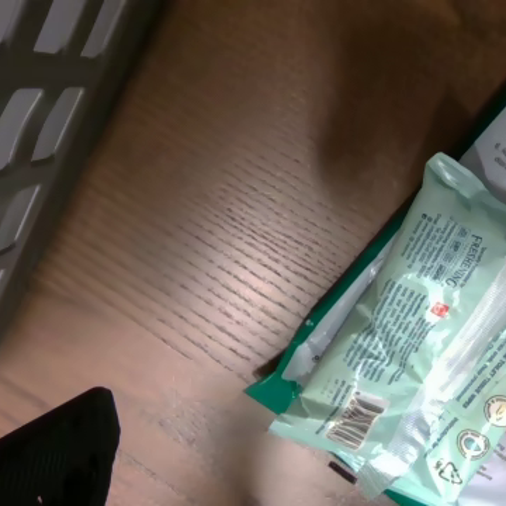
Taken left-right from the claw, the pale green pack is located 56 millimeters right.
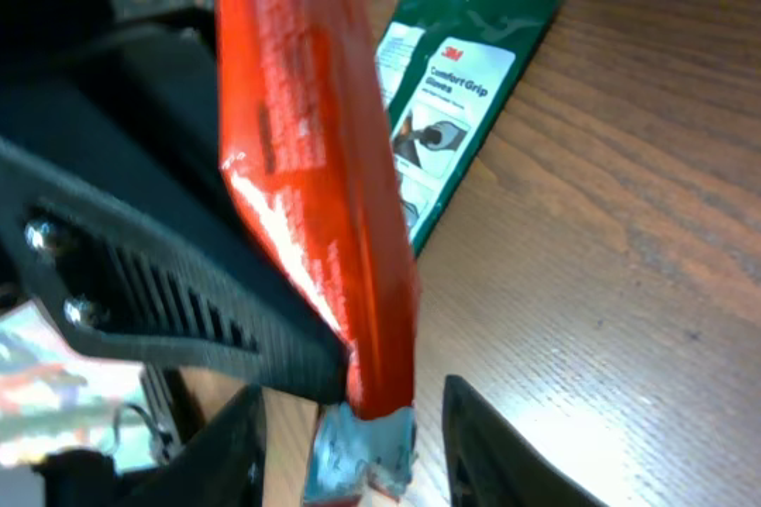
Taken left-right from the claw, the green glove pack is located 73 millimeters right.
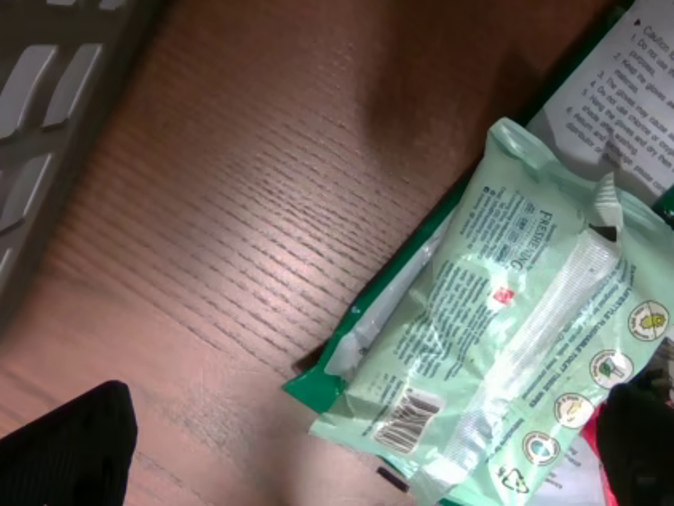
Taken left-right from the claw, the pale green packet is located 57 millimeters right.
